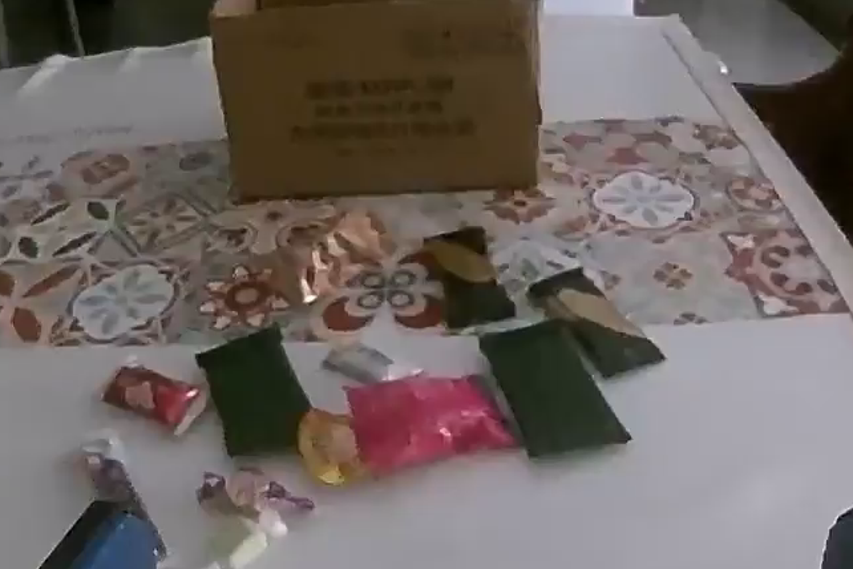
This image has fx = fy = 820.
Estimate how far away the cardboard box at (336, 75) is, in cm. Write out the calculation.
Real span ≈ 22.6 cm
Opposite edges: (218, 81), (539, 65)
Span in the image = √((539 − 218)² + (81 − 65)²) = 321 px
Distance = focal length × real span ÷ span in the image = 820 × 22.6 ÷ 321 = 57.7 cm
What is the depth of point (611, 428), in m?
0.40
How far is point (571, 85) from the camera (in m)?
0.77
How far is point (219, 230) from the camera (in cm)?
57.8
